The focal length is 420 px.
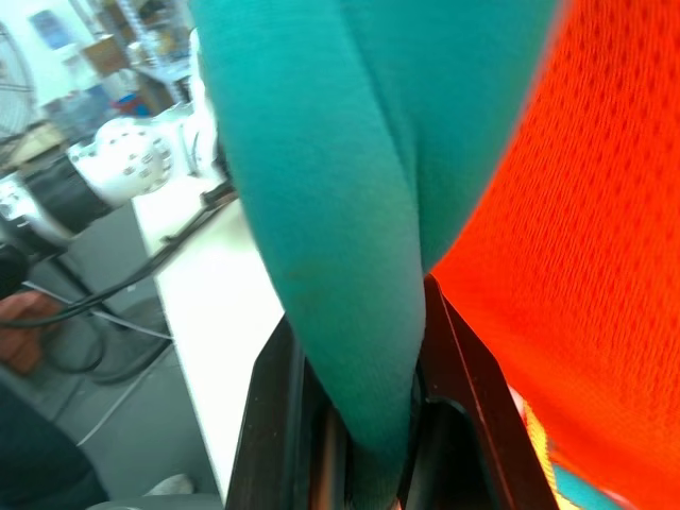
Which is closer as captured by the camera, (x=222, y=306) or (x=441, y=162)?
(x=441, y=162)

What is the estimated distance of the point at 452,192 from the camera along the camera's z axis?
2.43 inches

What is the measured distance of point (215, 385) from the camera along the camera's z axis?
0.298m

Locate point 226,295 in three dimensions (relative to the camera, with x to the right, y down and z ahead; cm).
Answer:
(-9.3, 3.6, 36.4)

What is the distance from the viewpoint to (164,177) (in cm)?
35.7

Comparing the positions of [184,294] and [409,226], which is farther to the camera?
[184,294]

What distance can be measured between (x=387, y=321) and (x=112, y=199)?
0.335 m

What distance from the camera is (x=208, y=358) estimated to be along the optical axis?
31.9 centimetres

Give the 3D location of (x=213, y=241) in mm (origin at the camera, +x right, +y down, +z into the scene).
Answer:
(-121, -13, 418)

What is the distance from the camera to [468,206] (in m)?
0.063

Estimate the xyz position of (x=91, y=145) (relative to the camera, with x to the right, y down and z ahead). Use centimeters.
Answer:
(-19.1, -8.7, 32.7)

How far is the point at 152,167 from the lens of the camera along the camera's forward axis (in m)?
0.342

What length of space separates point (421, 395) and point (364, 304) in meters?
0.016

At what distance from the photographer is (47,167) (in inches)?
12.53

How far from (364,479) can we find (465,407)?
2.3 cm

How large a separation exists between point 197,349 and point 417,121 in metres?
0.311

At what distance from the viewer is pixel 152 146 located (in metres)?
0.339

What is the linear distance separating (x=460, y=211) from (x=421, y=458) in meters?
0.037

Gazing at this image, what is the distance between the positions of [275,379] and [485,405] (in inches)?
1.15

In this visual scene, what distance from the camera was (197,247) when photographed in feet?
1.380

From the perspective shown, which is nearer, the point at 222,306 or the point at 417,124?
the point at 417,124
